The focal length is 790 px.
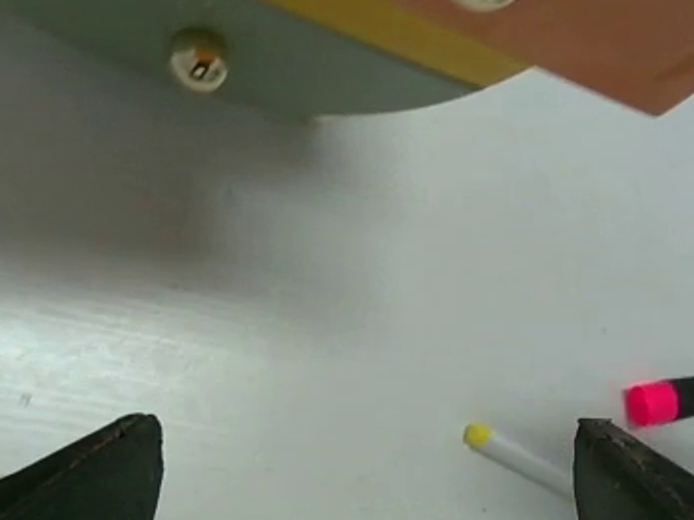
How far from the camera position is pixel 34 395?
0.295 metres

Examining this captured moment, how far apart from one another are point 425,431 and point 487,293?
9.0cm

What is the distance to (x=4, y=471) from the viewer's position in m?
0.283

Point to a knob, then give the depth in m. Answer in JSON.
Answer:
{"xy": [198, 60], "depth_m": 0.297}

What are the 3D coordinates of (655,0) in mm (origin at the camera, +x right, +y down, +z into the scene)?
(75, -62, 192)

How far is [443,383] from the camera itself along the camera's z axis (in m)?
0.402

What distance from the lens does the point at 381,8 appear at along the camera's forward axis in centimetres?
27.7

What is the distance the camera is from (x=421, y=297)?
0.407 meters

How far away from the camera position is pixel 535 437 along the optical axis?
42.9cm

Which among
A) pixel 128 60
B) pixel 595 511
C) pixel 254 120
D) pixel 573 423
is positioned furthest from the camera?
pixel 573 423

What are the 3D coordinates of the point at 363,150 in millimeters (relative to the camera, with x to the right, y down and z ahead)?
(9, -55, 409)

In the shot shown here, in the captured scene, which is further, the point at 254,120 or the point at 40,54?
the point at 254,120

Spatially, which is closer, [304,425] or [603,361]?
[304,425]

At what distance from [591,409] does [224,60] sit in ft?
0.975

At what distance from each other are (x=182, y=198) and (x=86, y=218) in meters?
0.043

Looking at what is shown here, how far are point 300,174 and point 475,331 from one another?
0.128 metres

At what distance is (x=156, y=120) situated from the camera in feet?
1.147

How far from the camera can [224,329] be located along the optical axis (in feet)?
1.127
